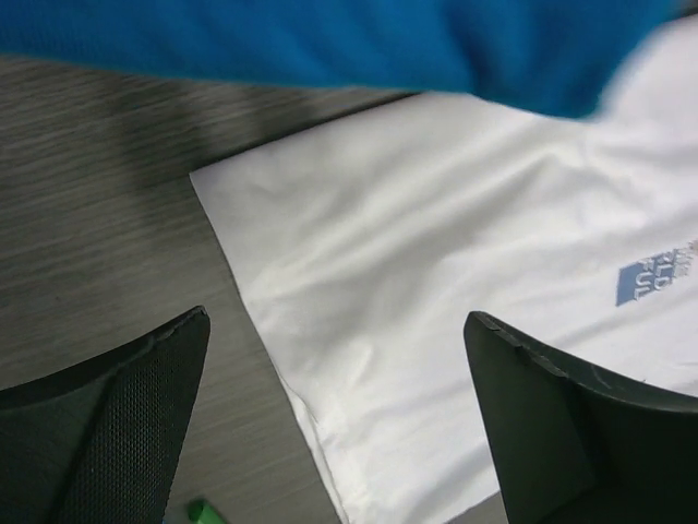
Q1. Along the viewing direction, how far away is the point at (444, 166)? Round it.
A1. 8 in

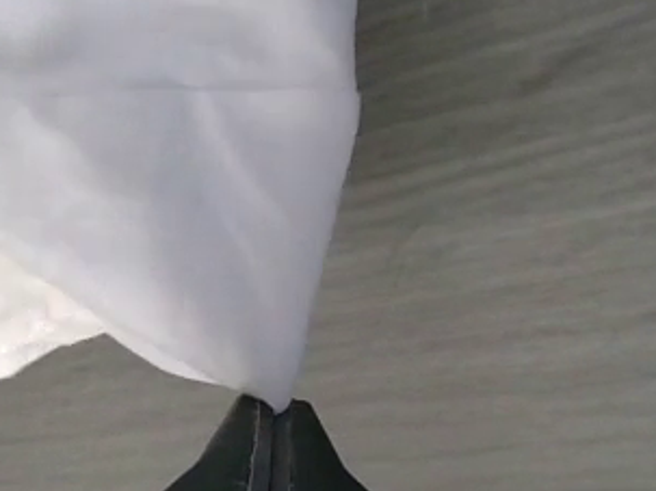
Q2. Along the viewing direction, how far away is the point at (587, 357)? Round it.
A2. 8 in

